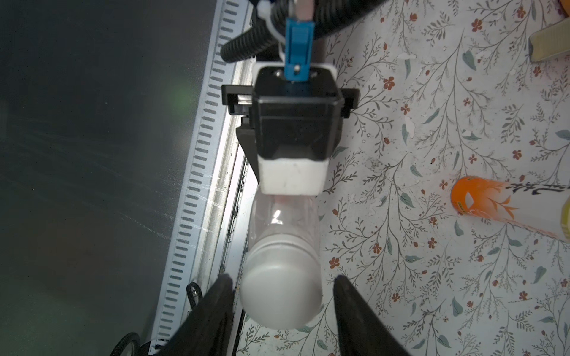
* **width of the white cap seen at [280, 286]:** 1.4 inches
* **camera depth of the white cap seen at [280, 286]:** 3.4 inches
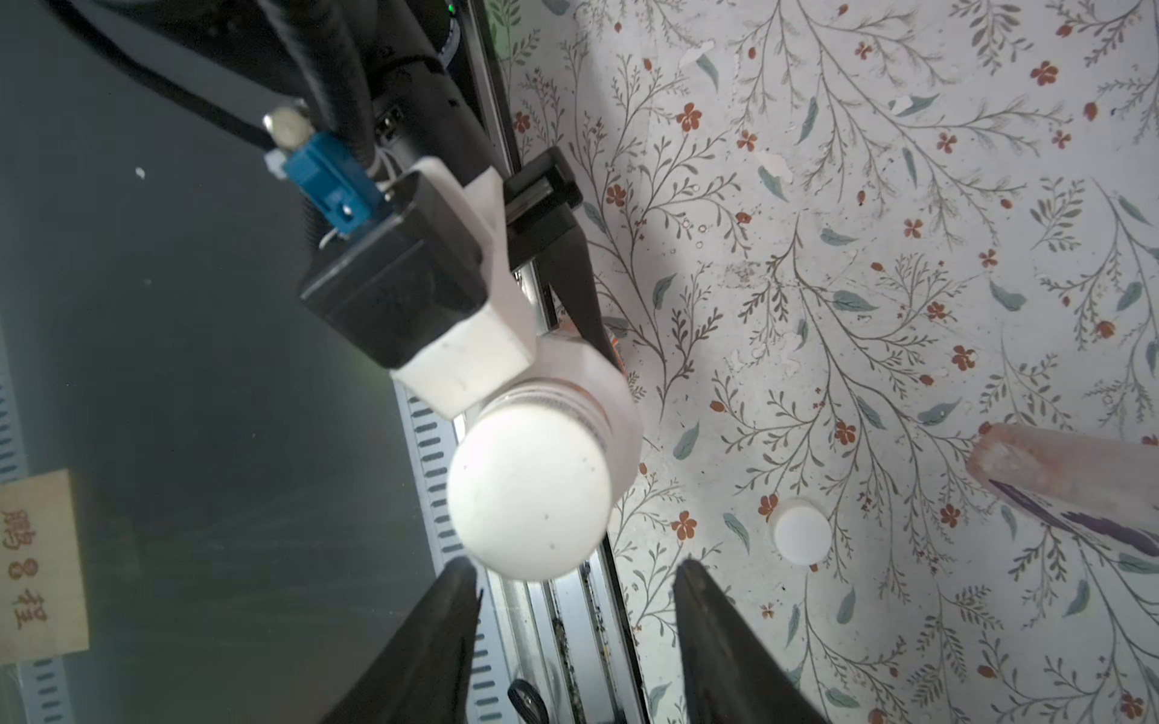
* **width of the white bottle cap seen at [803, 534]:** 1.6 inches
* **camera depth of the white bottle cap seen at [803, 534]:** 11.1 inches
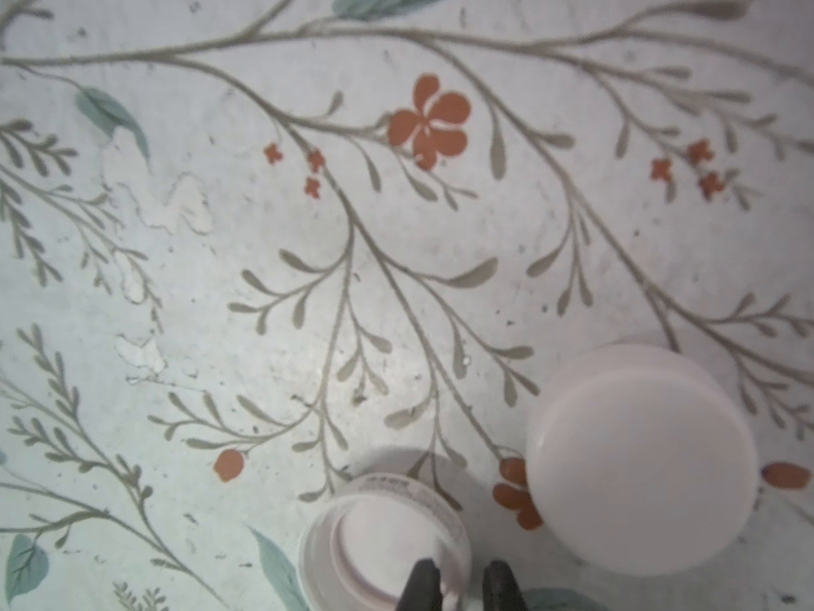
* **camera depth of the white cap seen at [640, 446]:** 3.0 inches
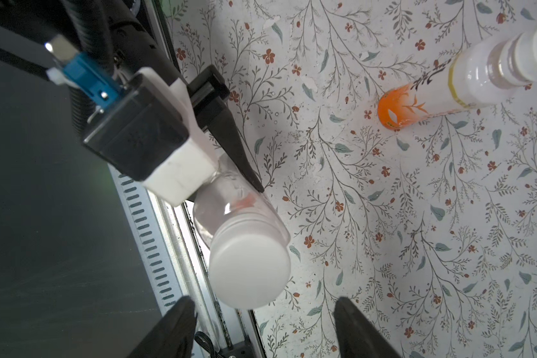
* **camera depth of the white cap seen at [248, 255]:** 3.8 inches
